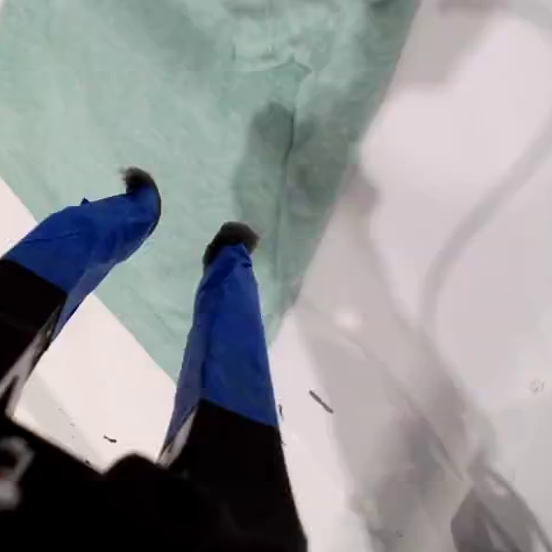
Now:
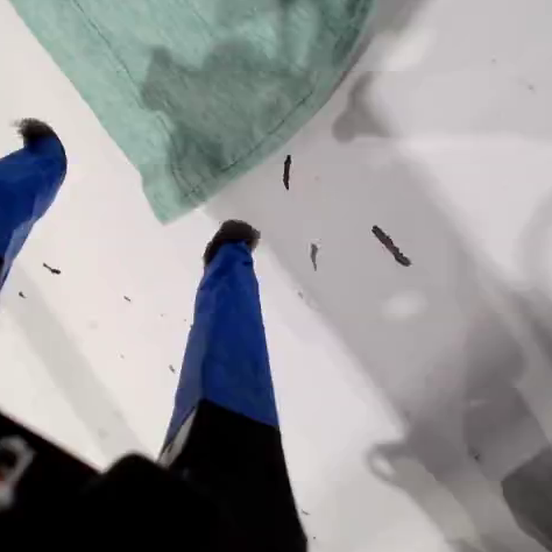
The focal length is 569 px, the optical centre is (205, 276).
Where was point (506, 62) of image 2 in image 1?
[359, 303]
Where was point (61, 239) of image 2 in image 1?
[111, 413]
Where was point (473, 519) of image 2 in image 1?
out of view
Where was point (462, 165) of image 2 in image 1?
[350, 353]
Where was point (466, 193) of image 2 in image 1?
[354, 367]
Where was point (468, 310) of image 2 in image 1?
[369, 433]
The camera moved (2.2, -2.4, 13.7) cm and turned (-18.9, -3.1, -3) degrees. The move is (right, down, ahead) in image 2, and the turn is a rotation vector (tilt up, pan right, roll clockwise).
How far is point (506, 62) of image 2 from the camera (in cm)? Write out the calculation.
In image 1: (359, 303)
Lens distortion: small
Without the rotation = (359, 303) rotated by (18.9, 3.1, 3) degrees = (403, 119)
Shift in x = 403 − 506 = -103 px
Pixels from centre = 403 − 205 = 198 px
Depth = (focal length × move right − pixels from centre × move ahead) ÷ shift = (569 × 2.2 − 198 × 13.7) ÷ (-103) = (1251.8 − 2712.6) ÷ (-103) = -1460.8 ÷ (-103) = 14.2 cm
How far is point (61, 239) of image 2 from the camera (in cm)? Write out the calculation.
In image 1: (111, 413)
Lens distortion: small
Without the rotation = (111, 413) rotated by (18.9, 3.1, 3) degrees = (142, 218)
Shift in x = 142 − 61 = 81 px
Pixels from centre = 142 − 205 = -63 px
Depth = (focal length × move right − pixels from centre × move ahead) ÷ shift = (569 × 2.2 − (-63) × 13.7) ÷ 81 = (1251.8 − (-863.1)) ÷ 81 = 2114.9 ÷ 81 = 26.1 cm
